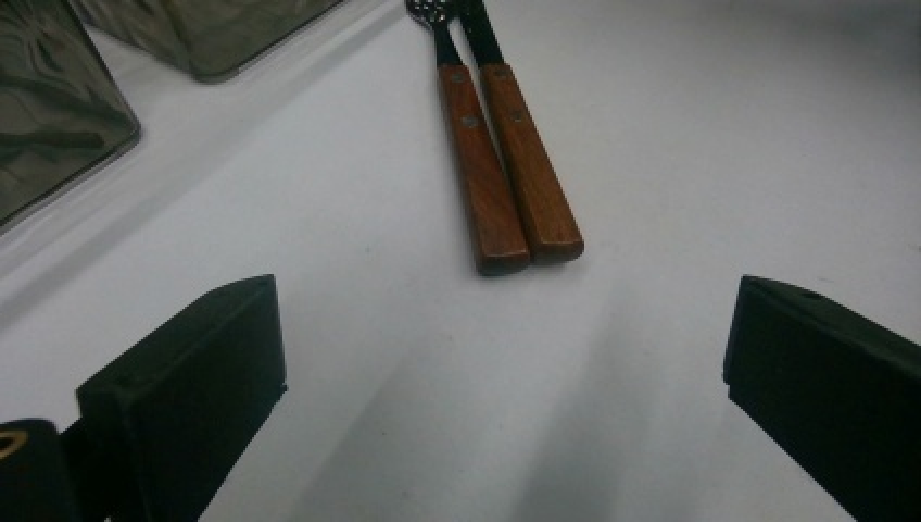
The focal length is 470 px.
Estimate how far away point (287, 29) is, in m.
0.207
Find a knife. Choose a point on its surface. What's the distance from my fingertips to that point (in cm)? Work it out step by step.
Where the fingertips would meet: at (500, 292), depth ≈ 11.4 cm
Knife: at (548, 220), depth ≈ 14.6 cm
Forward = object depth - fingertip depth = 14.6 - 11.4 = 3.2 cm
Right of the fingertips ≈ 1.8 cm
Down from the fingertips ≈ -2.0 cm
Straight-line distance = √(forward² + right² + down²) = √(3.2² + 1.8² + (-2.0)²) = 4.2 cm
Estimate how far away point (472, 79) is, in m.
0.202
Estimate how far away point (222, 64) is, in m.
0.188
